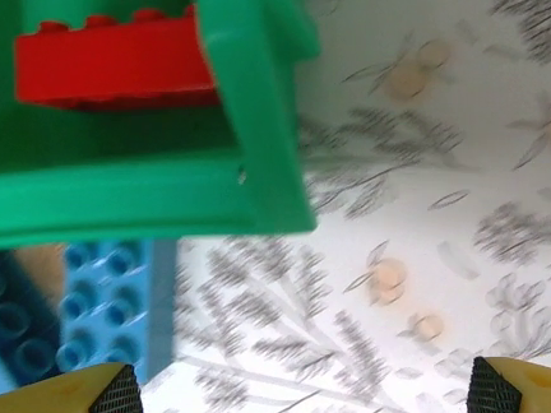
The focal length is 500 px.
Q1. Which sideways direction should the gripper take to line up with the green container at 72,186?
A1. left

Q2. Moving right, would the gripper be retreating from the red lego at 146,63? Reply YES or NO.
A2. YES

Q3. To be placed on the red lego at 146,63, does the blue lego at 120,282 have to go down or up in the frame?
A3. up

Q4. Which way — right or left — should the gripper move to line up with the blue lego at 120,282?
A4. left

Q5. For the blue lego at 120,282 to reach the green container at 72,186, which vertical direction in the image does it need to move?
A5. up

